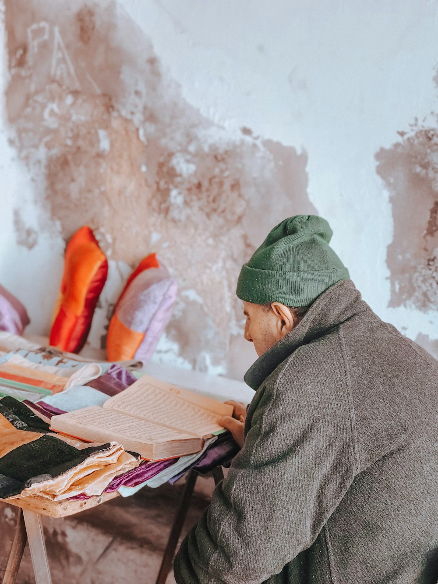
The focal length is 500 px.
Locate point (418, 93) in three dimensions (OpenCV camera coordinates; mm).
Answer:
(775, -775, 1956)

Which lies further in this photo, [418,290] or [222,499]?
[418,290]

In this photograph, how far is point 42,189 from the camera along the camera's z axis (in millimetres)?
2877

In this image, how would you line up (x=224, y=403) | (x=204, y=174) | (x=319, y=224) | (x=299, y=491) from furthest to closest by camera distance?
1. (x=204, y=174)
2. (x=224, y=403)
3. (x=319, y=224)
4. (x=299, y=491)

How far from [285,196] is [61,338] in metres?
1.37

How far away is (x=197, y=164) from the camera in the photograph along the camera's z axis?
2.45 meters

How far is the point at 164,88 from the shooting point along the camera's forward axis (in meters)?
2.46

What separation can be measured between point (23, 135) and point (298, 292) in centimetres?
232

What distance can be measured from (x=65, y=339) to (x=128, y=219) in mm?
718

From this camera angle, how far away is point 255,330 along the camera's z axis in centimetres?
127

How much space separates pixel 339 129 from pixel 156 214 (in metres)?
1.00

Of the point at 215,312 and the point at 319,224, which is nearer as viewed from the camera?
the point at 319,224

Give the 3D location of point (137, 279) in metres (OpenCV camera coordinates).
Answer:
(-0.41, -0.06, 2.49)

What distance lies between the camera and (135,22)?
8.10 feet

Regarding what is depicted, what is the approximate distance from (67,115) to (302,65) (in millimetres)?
1334

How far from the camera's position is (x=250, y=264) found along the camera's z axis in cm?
125

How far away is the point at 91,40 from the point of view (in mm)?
2600

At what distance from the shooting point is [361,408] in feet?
3.23

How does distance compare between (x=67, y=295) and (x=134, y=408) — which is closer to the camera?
(x=134, y=408)

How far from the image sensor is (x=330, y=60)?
82.0 inches

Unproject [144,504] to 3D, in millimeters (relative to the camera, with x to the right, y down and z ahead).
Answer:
(-321, 917, 2168)

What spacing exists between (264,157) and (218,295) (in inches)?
27.4

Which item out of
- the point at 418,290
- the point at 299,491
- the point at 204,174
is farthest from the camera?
the point at 204,174
